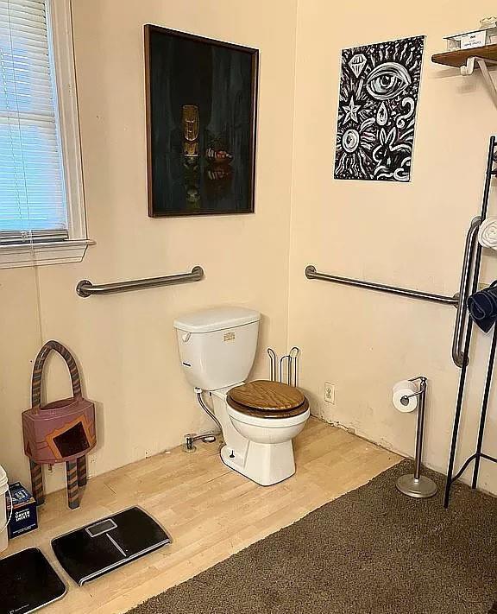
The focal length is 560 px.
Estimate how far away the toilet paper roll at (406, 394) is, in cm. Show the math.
Opposite edges: (404, 380), (404, 413)
Physical size ~ 14.1 cm
Size in pixels = 413 - 380 = 33 px
Distance from the camera = focal length * physical size / size in pixels = 560 * 14.1 / 33 = 239.3 cm
